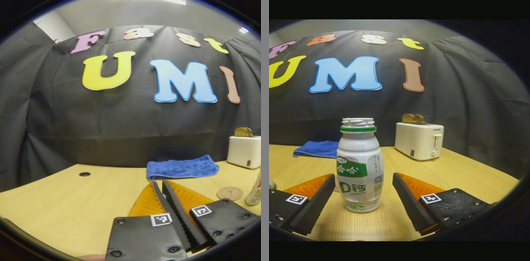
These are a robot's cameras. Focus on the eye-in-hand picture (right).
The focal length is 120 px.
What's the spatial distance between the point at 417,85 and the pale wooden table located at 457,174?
54.8 cm
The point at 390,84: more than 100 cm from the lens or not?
nope
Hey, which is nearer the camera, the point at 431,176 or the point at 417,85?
the point at 431,176
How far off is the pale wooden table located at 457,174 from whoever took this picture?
31.3 cm
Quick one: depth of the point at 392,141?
63.2 cm
